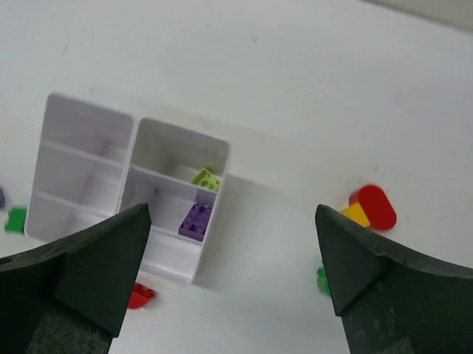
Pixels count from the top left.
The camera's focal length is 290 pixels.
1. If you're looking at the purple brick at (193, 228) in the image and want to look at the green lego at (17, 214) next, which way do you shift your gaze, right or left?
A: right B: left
B
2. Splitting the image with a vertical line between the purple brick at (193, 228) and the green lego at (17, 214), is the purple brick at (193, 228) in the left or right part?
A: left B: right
B
